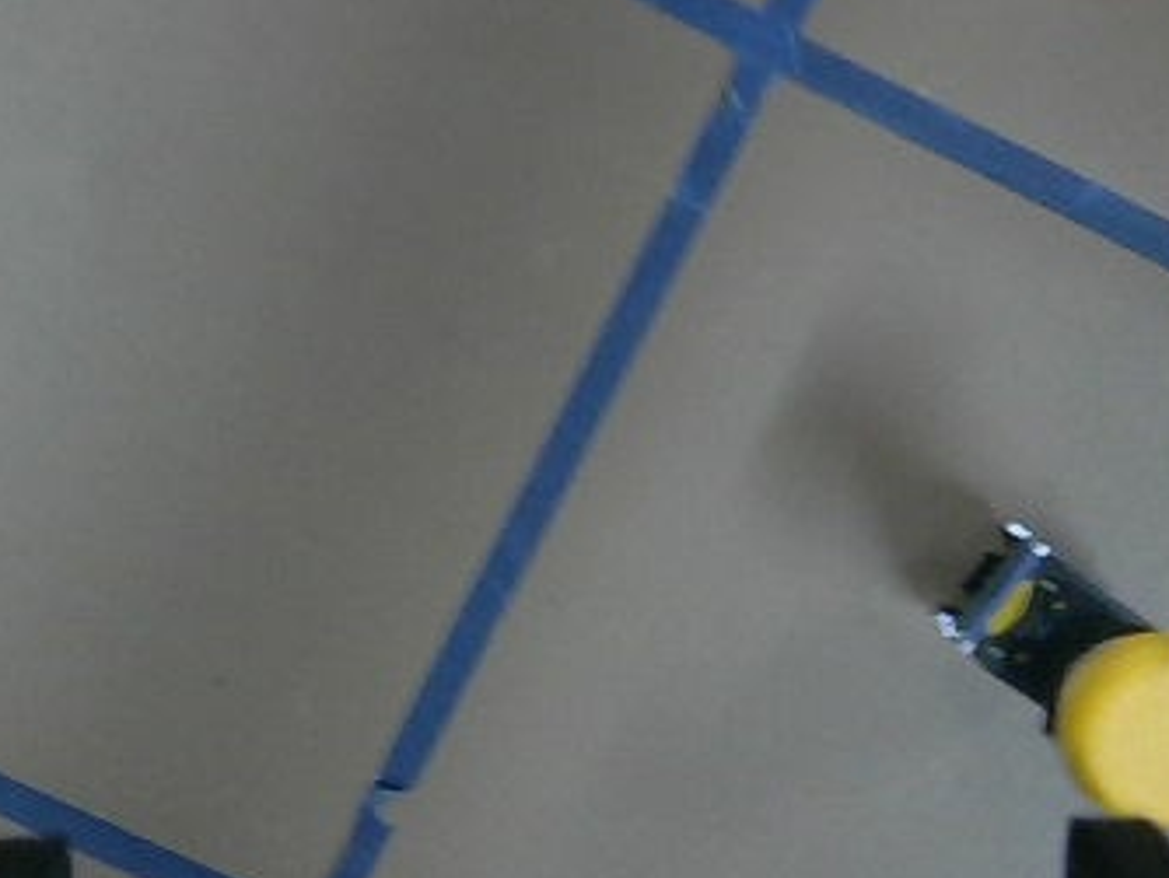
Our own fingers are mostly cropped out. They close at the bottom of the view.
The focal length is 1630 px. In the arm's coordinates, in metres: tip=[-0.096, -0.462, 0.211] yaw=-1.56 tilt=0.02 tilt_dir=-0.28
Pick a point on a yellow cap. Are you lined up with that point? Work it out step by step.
Yellow cap: pixel (1156, 715)
Where the gripper would land: (491, 447)
Offset right in the picture ≈ 0.126 m
Offset up in the picture ≈ -0.041 m
Picture right, in the arm's axes = (cos(yaw), sin(yaw)) = (cos(-1.56), sin(-1.56)) = (0.011, -1.000)
Picture up, in the arm's axes = (-sin(yaw), cos(yaw)) = (1.000, 0.011)
Move = offset right × picture right + offset up × picture up = 0.126 × (0.011, -1.000) + (-0.041) × (1.000, 0.011) = (-0.040, -0.126) m
Goal = tip + move = (-0.096, -0.462) + (-0.040, -0.126) = (-0.136, -0.588) m
Distance to move = √((-0.040)² + (-0.126)²) = 0.132 m
Lined up (within 0.02 m)? 0.132 ≥ 0.02, so no
